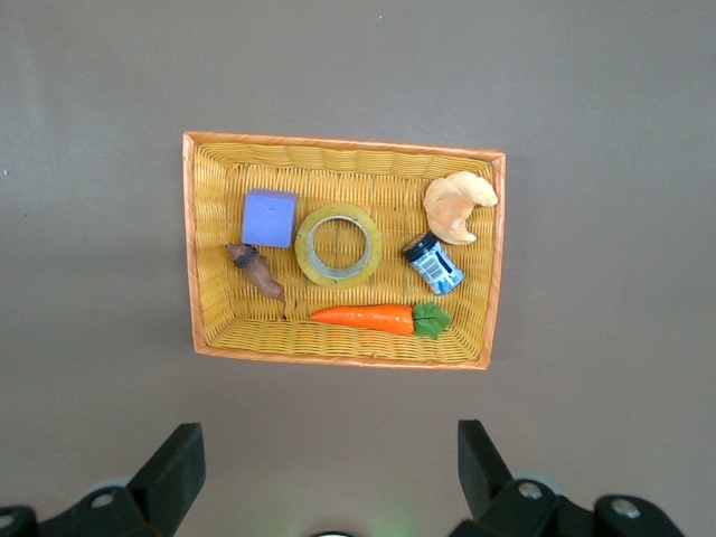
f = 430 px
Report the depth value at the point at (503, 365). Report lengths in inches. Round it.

Roughly 25 in.

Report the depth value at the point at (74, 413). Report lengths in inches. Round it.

Roughly 25 in.

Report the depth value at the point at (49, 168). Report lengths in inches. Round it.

Roughly 23 in.

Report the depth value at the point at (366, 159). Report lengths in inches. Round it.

Roughly 21 in.

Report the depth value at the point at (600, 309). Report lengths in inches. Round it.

Roughly 24 in.

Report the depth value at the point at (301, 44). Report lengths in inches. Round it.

Roughly 22 in.

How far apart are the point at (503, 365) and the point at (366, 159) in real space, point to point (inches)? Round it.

Roughly 14 in.

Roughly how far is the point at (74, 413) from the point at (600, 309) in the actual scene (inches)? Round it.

Roughly 31 in.

